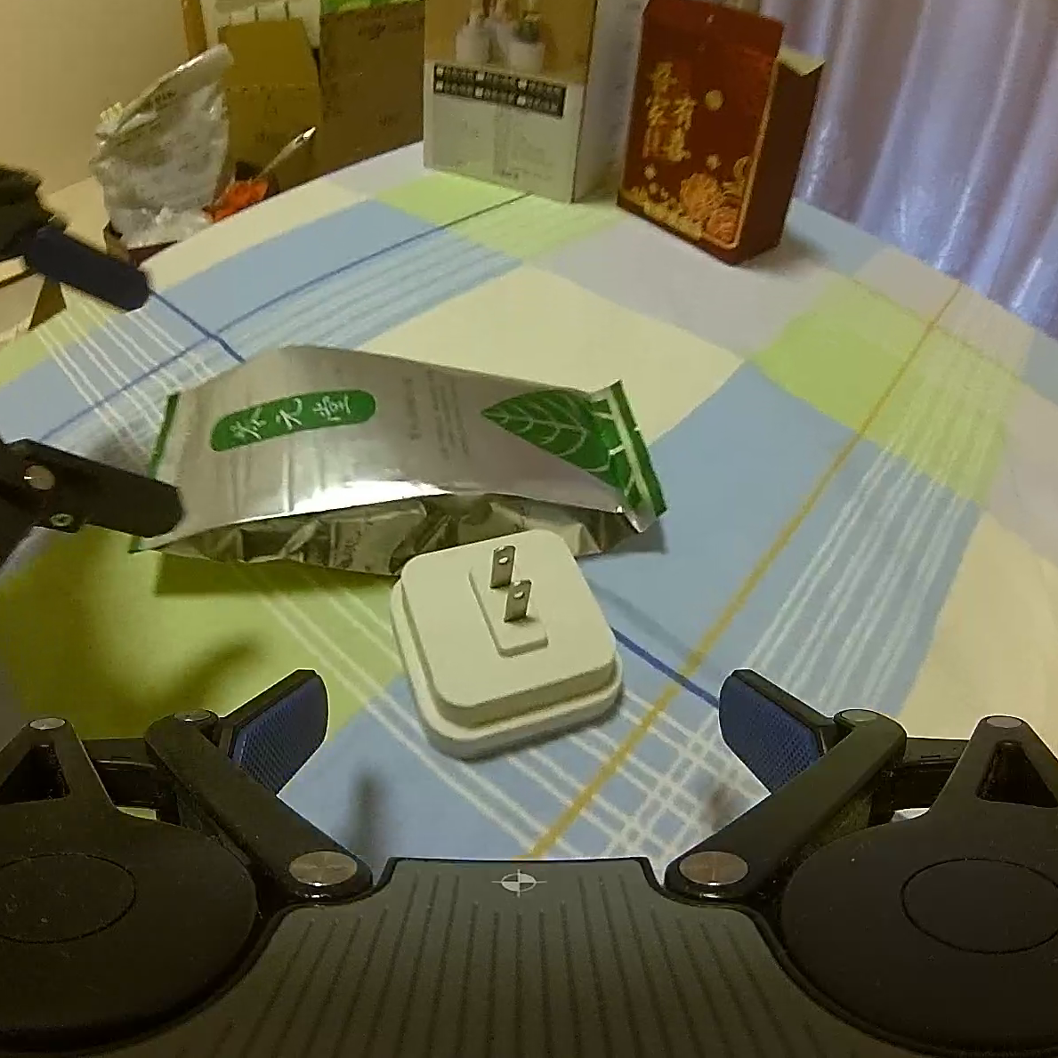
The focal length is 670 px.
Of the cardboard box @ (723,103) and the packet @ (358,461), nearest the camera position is the packet.
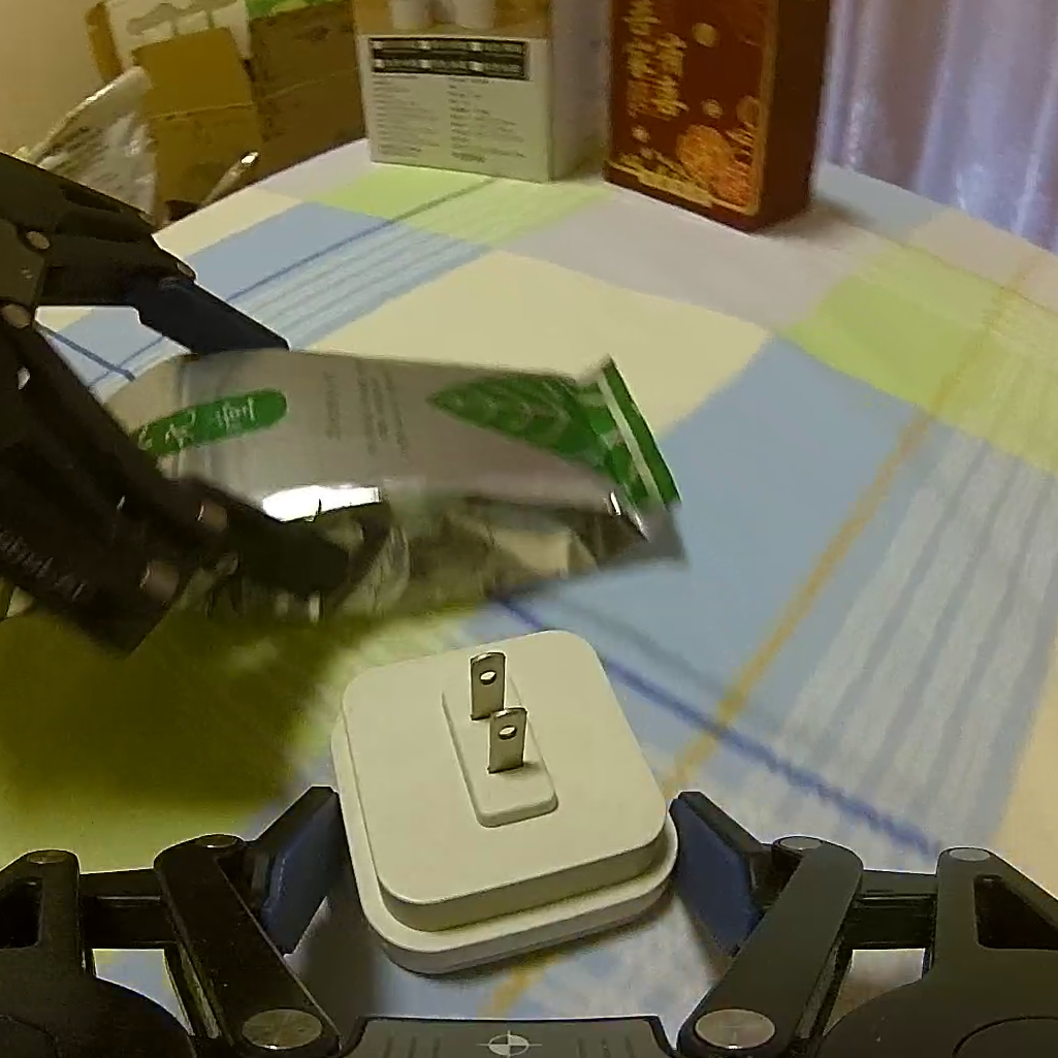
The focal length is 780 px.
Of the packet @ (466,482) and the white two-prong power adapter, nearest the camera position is the white two-prong power adapter.
